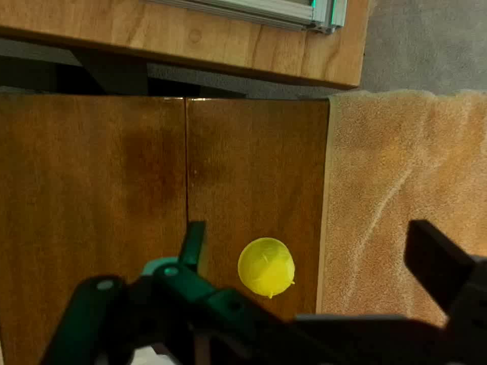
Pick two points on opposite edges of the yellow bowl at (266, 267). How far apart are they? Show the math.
True size ≈ 5.9 cm
Edges: (252, 241), (279, 293)
Size in pixels = sqrt((279 - 252)^2 + (293 - 241)^2) = 59 px
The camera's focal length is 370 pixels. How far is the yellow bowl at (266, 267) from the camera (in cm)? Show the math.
Distance = focal length * true size / size in pixels = 370 * 5.9 / 59 = 37.0 cm
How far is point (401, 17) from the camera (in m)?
1.249
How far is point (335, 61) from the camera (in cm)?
42.6
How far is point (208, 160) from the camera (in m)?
0.377
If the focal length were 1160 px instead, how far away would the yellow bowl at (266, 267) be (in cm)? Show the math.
Distance = focal length * true size / size in pixels = 1160 * 5.9 / 59 = 116.0 cm
